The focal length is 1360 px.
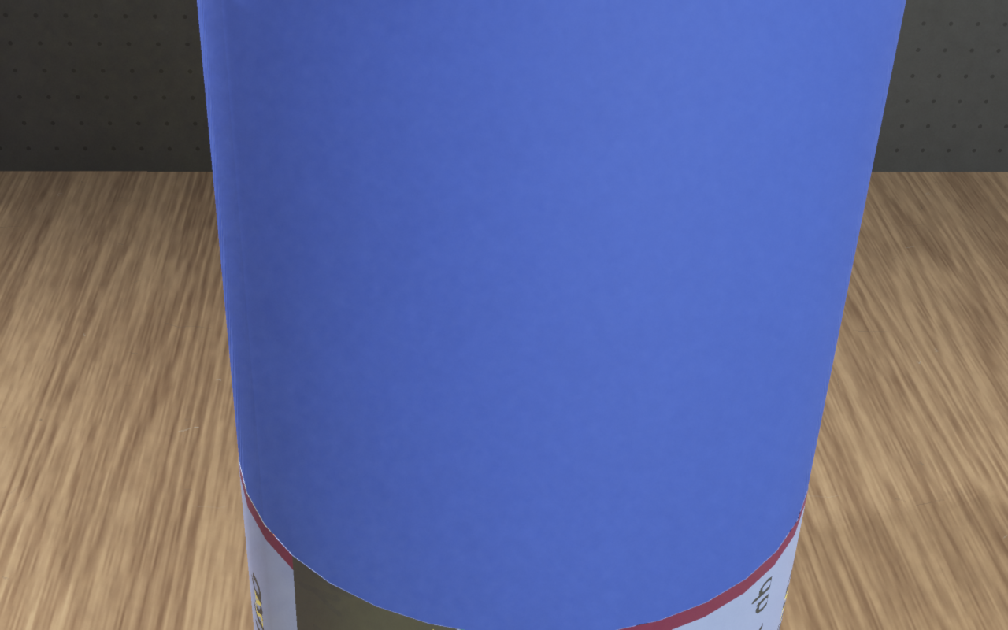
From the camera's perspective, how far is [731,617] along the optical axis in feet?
0.62

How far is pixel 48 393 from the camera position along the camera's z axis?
0.47 meters

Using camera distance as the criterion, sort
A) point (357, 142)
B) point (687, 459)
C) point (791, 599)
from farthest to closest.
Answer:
point (791, 599) → point (687, 459) → point (357, 142)

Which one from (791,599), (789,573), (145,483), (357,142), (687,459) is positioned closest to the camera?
(357,142)

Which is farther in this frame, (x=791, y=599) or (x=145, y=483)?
(x=145, y=483)

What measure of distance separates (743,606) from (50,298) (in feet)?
1.31

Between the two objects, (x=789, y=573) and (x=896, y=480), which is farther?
(x=896, y=480)

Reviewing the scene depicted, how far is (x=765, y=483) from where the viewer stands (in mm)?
177

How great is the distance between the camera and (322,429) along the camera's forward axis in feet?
0.55

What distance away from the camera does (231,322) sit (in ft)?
0.60

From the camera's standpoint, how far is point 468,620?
175 mm

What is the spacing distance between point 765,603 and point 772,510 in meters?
0.02

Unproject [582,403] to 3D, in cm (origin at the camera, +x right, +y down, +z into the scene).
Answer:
(0.9, 1.0, 15.5)

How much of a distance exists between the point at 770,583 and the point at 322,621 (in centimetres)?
6.4

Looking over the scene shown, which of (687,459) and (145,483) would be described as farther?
(145,483)

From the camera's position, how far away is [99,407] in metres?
0.47

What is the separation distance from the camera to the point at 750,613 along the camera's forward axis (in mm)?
192

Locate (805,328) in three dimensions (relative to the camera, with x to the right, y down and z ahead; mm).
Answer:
(37, 2, 167)

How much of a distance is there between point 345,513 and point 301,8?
6.6 centimetres

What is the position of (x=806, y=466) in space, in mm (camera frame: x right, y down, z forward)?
(42, 21, 190)

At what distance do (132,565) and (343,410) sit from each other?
0.26 metres

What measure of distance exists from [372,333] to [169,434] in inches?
12.54

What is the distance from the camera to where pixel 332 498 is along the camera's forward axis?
0.17 meters
